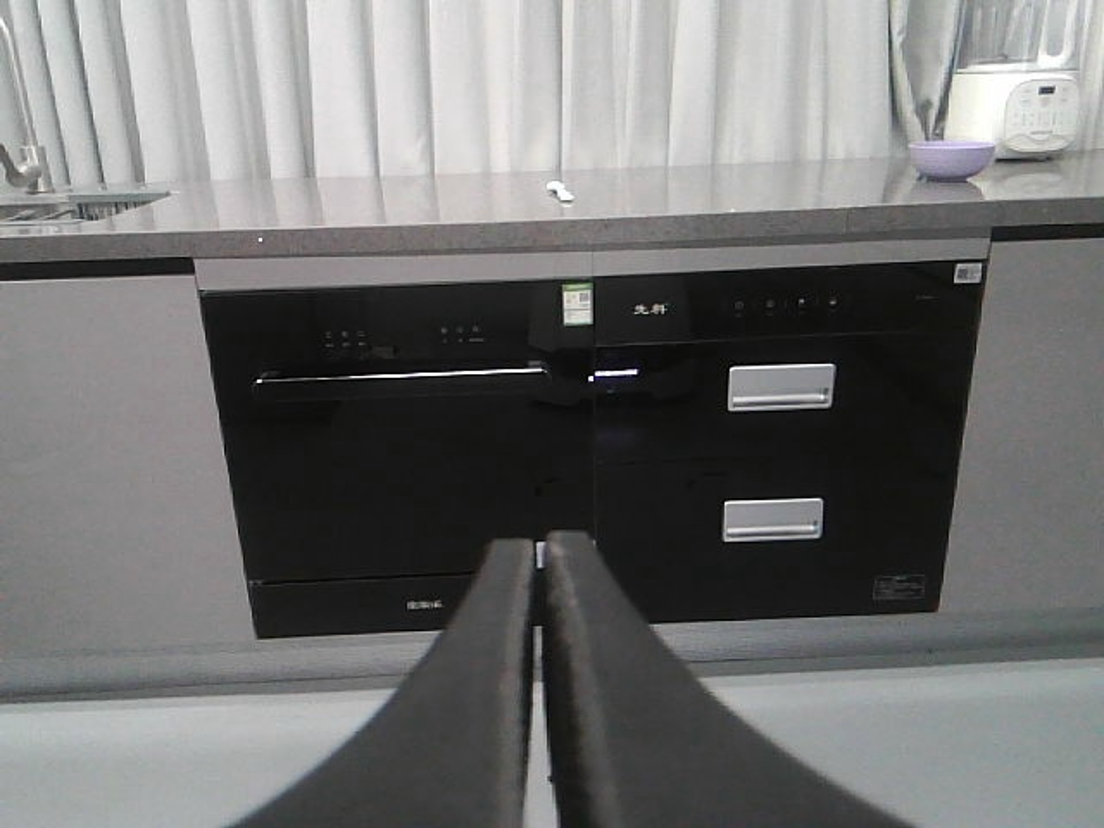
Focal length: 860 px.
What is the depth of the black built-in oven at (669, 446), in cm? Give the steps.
Real size: about 116.5 cm
Endpoints: (227, 465), (960, 435)
Apparent size = sqrt((960 - 227)^2 + (465 - 435)^2) = 734 px
Distance from the camera = focal length * real size / apparent size = 860 * 116.5 / 734 = 136.5 cm
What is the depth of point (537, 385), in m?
1.319
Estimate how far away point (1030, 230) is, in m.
1.273
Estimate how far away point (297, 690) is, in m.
1.536
